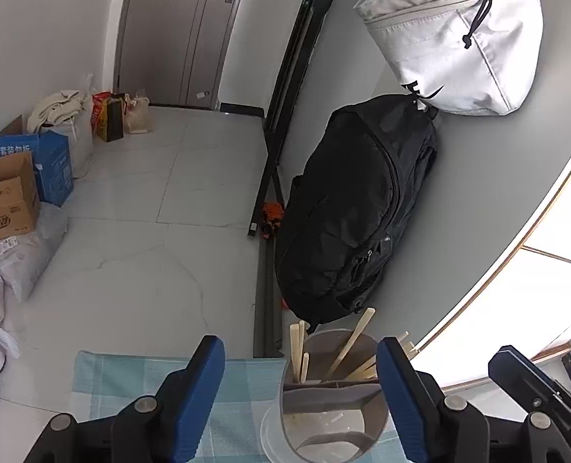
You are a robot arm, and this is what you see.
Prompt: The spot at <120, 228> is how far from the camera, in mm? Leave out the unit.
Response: 1086

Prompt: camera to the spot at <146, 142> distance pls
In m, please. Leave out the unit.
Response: 1.639

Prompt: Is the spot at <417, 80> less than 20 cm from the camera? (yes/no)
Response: no

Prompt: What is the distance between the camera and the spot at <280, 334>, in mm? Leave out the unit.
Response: 903

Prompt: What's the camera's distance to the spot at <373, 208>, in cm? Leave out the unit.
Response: 43.2

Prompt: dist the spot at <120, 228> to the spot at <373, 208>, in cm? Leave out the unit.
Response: 101.2

